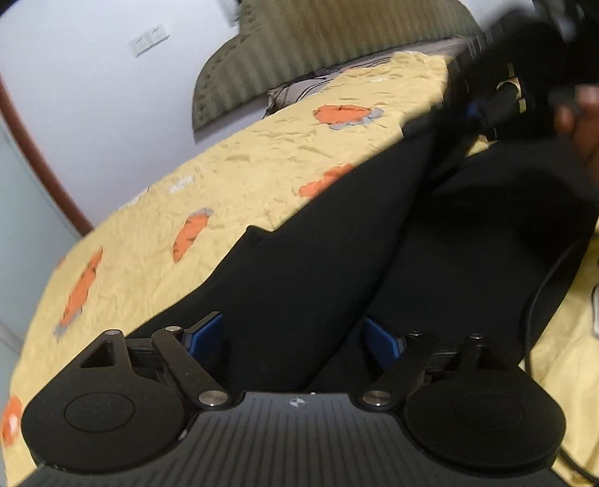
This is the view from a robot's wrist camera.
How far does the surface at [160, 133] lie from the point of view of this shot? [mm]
~1127 millimeters
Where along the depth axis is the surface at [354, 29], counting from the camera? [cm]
~111.9 centimeters
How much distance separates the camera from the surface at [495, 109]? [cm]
~14.1 centimeters
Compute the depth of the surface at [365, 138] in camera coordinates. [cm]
~37.3 centimeters
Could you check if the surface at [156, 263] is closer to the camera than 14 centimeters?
no
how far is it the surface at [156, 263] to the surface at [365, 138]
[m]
~0.338 meters
